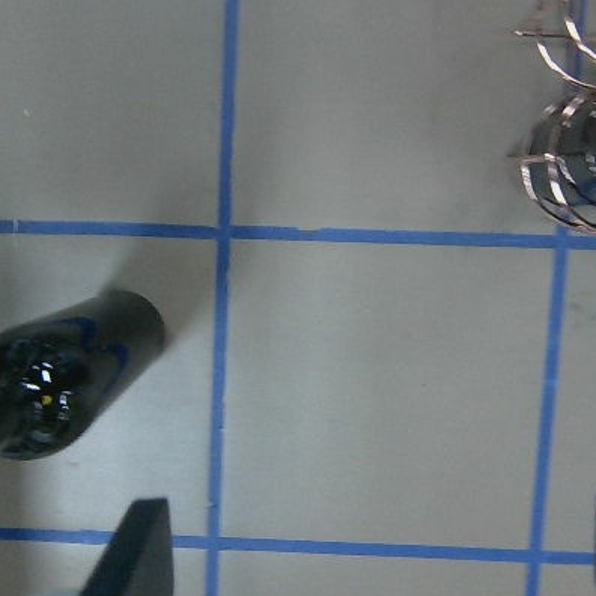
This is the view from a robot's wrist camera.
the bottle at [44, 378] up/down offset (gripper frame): down: 2 cm
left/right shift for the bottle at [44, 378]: left: 15 cm
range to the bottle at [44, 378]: 35 cm
